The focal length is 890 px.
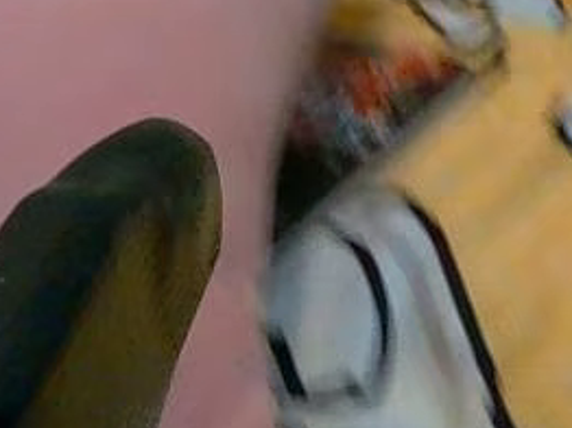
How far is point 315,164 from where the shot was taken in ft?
1.317

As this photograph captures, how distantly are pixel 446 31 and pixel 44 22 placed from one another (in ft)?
0.844

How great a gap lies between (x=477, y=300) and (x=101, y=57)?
0.145 m

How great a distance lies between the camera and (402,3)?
521 millimetres

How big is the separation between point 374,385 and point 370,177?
110 millimetres

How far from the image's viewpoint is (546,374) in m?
0.275

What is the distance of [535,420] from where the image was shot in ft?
0.878

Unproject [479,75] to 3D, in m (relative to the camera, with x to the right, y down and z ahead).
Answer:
(0.099, -0.070, 0.452)

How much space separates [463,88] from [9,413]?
15.78 inches

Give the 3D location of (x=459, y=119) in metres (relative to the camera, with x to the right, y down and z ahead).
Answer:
(0.081, -0.044, 0.417)

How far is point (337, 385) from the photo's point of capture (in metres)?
0.306

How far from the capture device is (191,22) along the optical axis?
12.35 inches

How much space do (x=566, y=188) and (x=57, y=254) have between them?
0.290 meters

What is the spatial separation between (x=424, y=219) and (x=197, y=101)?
0.332ft

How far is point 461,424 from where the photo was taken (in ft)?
0.912

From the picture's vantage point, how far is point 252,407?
272mm

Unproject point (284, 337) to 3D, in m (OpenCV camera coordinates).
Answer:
(0.001, 0.042, 0.326)

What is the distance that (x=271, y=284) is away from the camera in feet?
1.123
